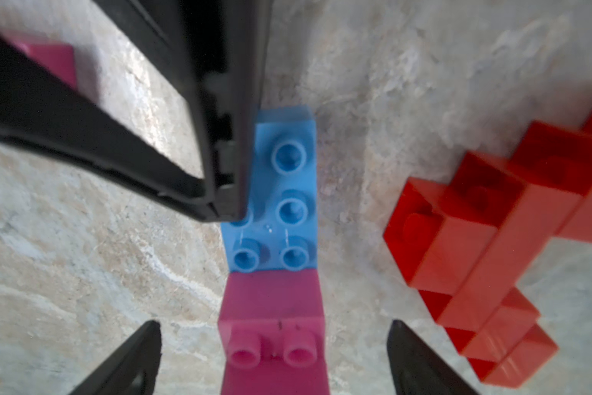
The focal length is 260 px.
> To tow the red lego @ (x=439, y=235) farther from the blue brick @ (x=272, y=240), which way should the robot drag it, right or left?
right
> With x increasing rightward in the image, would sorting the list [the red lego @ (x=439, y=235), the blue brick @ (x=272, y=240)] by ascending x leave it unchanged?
no
